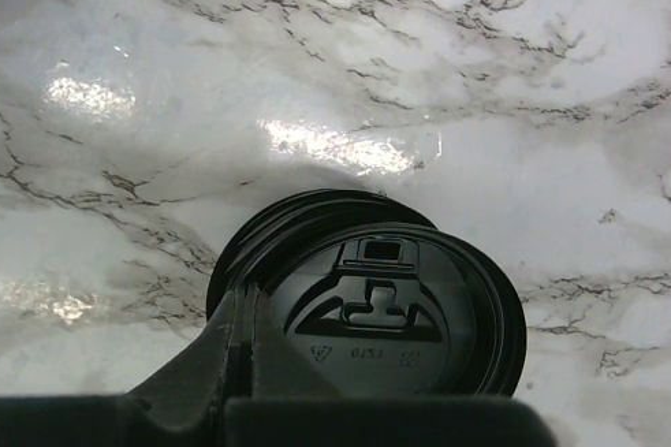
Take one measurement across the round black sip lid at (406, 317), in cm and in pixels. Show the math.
Actual size ≈ 10.8 cm
Endpoints: (245, 224), (517, 382)
Size in the image = √((517 − 245)² + (382 − 224)²) = 315 px
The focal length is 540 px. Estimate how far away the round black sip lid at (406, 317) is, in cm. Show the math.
Distance = focal length × actual size ÷ size in the image = 540 × 10.8 ÷ 315 = 18.5 cm
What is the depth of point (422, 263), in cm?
17.6
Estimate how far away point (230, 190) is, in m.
0.217
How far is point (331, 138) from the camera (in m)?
0.215
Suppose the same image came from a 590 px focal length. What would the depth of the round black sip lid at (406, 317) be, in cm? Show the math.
Distance = focal length × actual size ÷ size in the image = 590 × 10.8 ÷ 315 = 20.2 cm
